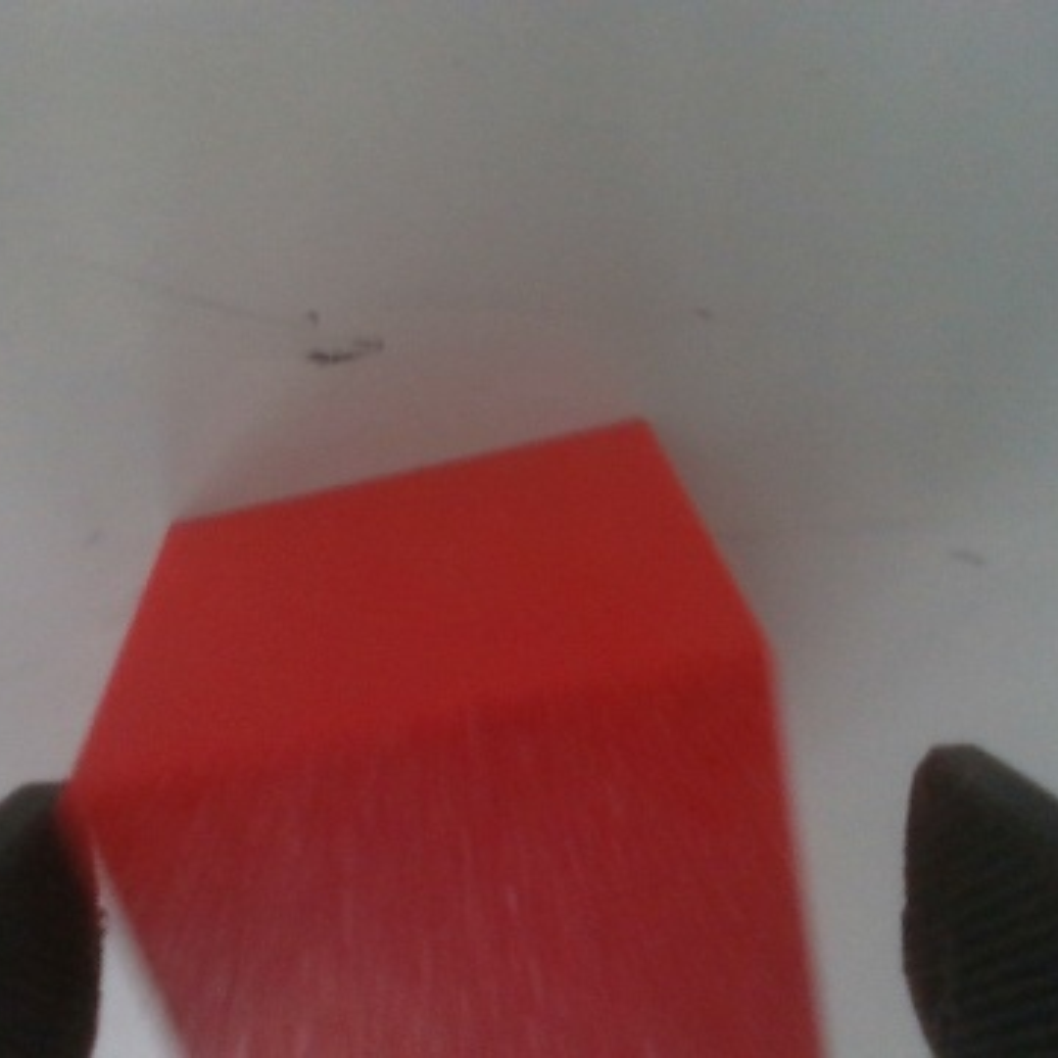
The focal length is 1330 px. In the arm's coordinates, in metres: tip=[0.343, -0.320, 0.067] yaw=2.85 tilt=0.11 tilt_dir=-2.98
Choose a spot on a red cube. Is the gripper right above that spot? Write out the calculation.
Red cube: pixel (471, 739)
Going straight down, the gripper lands at: (527, 854)
Offset right in the image ~ -0.006 m
Offset up in the image ~ 0.020 m
Image right, in the arm's axes = (cos(yaw), sin(yaw)) = (cos(2.85), sin(2.85)) = (-0.958, 0.287)
Image up, in the arm's axes = (-sin(yaw), cos(yaw)) = (-0.287, -0.958)
Move = offset right * image right + offset up * image up = -0.006 * (-0.958, 0.287) + 0.020 * (-0.287, -0.958) = (0.000, -0.021) m
Goal = tip + move = (0.343, -0.320) + (0.000, -0.021) = (0.343, -0.341) m
Length of the move = sqrt(0.000**2 + (-0.021)**2) = 0.021 m
Lined up (within 0.02 m)? 0.021 >= 0.02, so no
